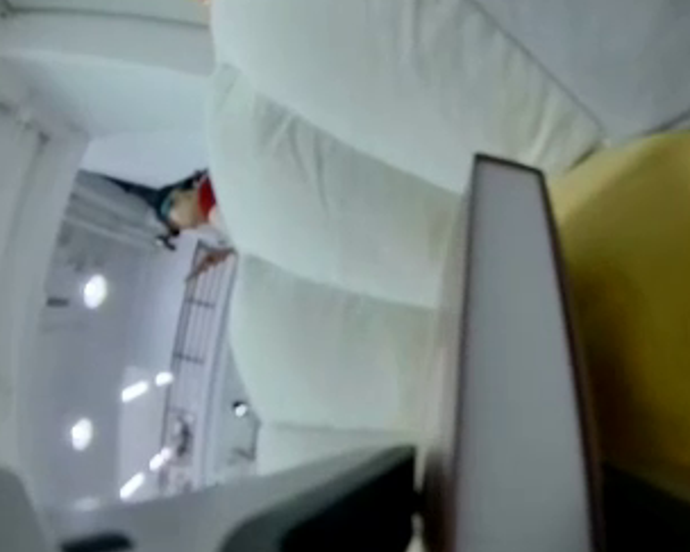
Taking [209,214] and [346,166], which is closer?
[346,166]

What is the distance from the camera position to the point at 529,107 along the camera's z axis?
6.39 inches

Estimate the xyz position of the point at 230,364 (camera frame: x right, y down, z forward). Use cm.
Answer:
(-216.7, 159.6, 657.1)

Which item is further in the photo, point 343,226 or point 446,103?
point 343,226

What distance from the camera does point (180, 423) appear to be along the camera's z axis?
266.53 inches

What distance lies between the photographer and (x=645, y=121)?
0.105m

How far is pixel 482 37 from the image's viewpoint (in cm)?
15.0

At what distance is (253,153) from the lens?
32.3cm

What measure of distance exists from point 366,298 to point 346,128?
164 millimetres

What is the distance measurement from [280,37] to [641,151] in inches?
9.42

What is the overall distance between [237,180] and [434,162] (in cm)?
21.1

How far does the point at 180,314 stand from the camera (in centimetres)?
682.7

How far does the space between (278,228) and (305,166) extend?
78 millimetres

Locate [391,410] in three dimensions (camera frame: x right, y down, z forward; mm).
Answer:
(40, 132, 327)

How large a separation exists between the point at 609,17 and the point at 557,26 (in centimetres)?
2.8

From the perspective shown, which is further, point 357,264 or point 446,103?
point 357,264

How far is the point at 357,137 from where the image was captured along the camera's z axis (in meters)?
0.256

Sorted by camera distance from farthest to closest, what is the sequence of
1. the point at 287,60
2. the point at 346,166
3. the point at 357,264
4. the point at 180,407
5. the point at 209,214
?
the point at 180,407
the point at 209,214
the point at 357,264
the point at 346,166
the point at 287,60

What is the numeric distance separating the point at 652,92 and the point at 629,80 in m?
0.011

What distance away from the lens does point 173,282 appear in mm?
6865

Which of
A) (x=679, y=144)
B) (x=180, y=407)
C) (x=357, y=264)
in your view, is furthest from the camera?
(x=180, y=407)

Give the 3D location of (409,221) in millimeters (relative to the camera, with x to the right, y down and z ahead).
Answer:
(50, -44, 273)

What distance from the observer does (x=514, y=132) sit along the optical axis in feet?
0.580
